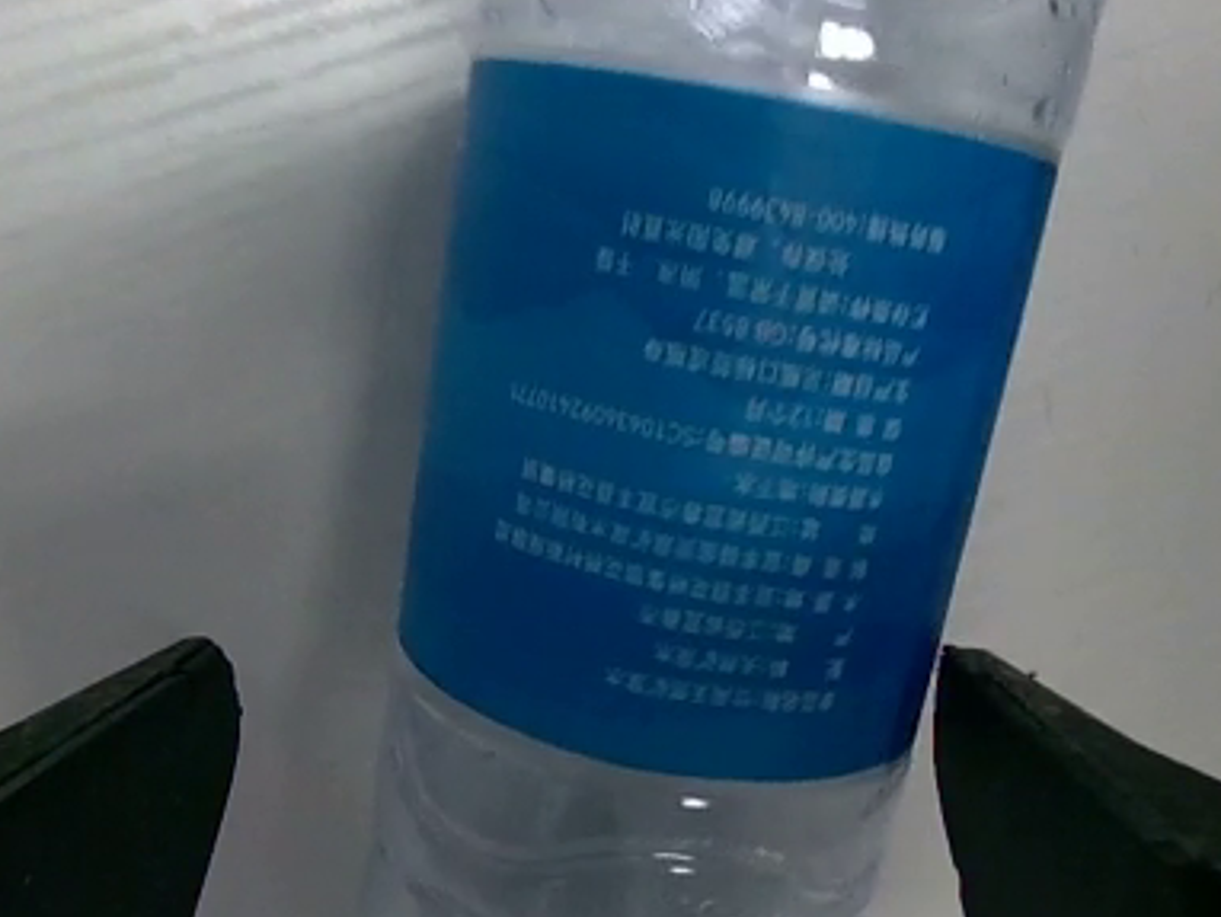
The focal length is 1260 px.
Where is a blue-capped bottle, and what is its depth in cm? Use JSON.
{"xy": [794, 1], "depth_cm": 10.9}
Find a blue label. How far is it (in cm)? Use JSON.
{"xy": [730, 311], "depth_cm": 11.1}
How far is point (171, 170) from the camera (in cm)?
15.2
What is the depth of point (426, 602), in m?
0.13
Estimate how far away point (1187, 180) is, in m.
0.18
